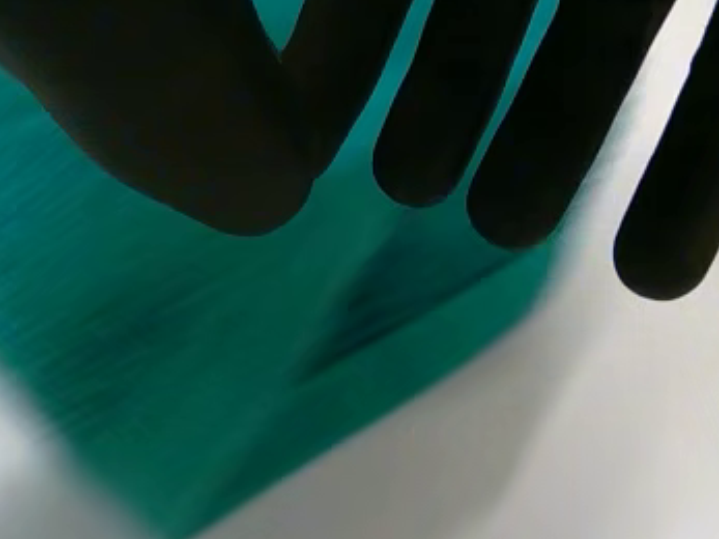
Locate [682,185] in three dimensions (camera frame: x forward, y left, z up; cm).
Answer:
(11.8, -4.8, 1.2)

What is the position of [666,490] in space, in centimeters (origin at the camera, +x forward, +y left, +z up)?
(21.9, -8.4, -6.1)

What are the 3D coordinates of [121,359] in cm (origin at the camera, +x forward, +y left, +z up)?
(18.3, 5.2, -2.0)

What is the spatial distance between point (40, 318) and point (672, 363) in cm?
17.9

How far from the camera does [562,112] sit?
129mm

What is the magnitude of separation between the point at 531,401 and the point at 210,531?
93 millimetres

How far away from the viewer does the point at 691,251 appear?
4.64 inches

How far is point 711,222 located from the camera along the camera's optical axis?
117 mm

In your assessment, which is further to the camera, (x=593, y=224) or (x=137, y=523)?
(x=593, y=224)

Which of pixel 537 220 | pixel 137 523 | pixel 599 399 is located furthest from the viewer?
pixel 599 399

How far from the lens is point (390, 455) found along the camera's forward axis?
19.4cm

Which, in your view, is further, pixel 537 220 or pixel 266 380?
pixel 266 380

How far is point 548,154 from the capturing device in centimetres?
12.9

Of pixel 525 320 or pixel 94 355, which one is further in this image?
pixel 525 320

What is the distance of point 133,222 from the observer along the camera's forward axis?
0.643 feet

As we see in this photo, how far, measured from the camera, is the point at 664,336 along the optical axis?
0.824ft

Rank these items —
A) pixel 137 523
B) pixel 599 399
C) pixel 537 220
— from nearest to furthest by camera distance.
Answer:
pixel 537 220 → pixel 137 523 → pixel 599 399

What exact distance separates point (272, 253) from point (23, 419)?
0.068 m

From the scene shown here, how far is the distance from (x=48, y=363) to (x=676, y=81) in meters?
0.276

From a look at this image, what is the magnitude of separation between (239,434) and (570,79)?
0.349ft

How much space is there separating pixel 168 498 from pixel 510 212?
9.3 cm

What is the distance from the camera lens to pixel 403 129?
135 mm

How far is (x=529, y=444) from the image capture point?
0.211 meters
